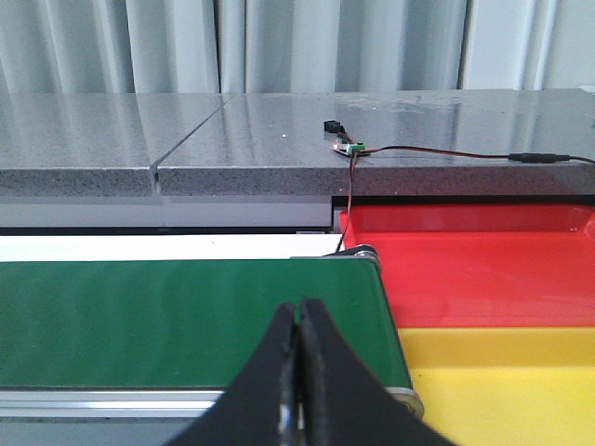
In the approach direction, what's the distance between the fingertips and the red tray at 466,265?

0.369 m.

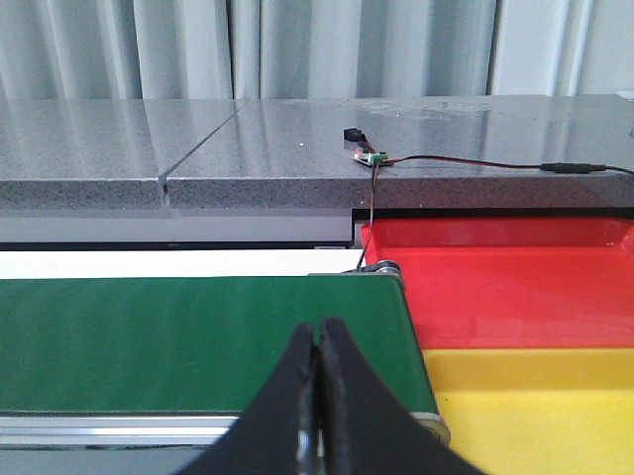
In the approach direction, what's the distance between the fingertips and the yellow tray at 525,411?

0.185 m.

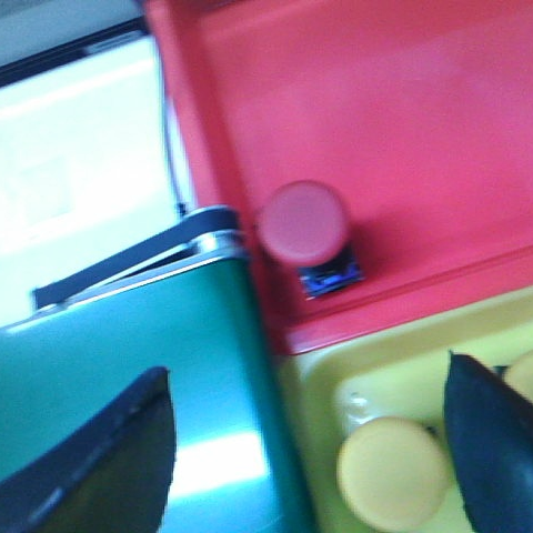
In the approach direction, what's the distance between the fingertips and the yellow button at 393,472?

0.056 m.

